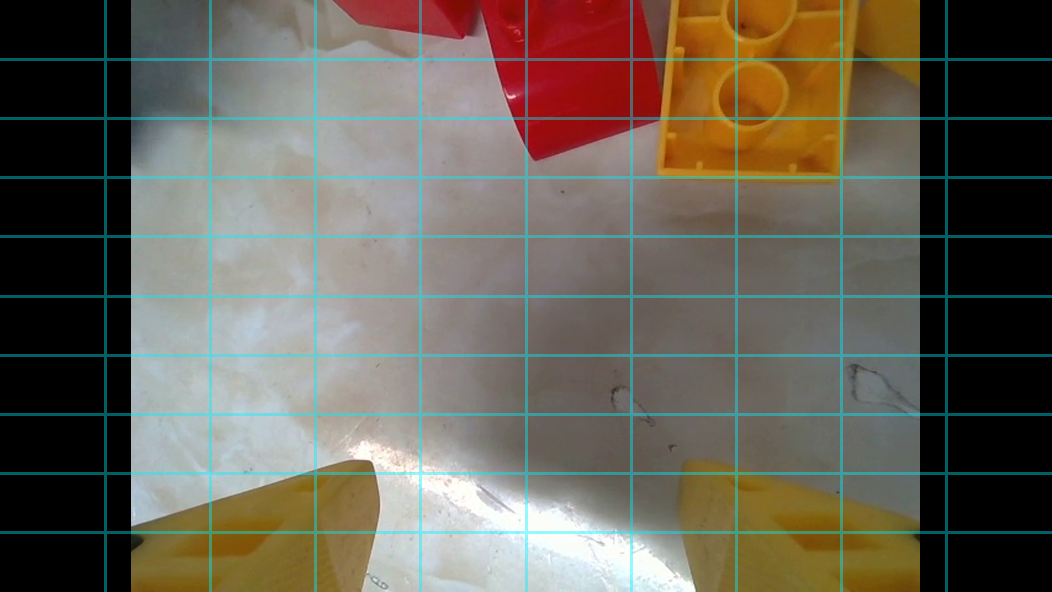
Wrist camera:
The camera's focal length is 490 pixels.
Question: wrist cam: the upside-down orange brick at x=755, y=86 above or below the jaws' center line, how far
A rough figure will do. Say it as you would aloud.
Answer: up by seven centimetres

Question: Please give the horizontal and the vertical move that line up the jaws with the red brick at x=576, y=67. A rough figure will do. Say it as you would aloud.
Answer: right by one centimetre, then up by seven centimetres

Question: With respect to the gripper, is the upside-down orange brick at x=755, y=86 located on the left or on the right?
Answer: right

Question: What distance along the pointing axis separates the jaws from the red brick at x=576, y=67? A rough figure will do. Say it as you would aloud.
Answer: four centimetres

